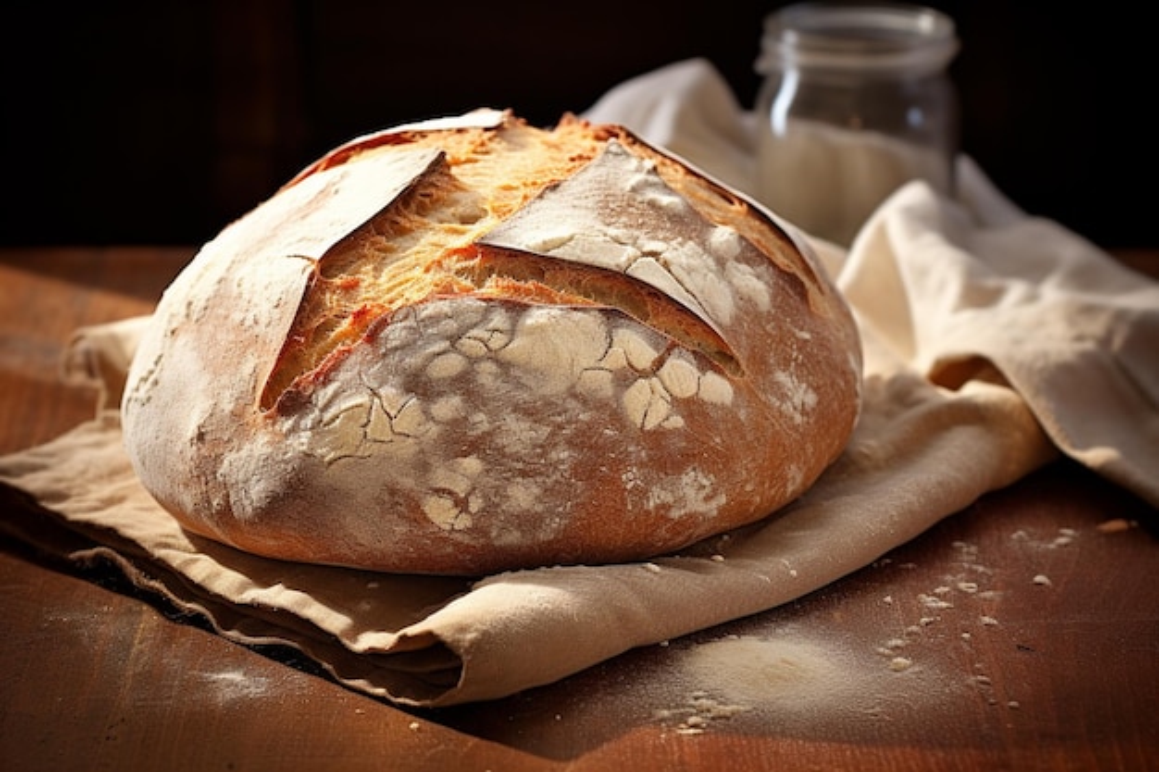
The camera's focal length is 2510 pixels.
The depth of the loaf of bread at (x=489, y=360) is 78.2 centimetres.
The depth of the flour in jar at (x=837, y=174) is 115.8 centimetres.
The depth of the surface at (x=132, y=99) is 142.9 centimetres.
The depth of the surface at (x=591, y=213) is 82.2 centimetres.
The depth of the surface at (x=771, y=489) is 82.8 centimetres.
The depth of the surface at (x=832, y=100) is 115.2 centimetres.
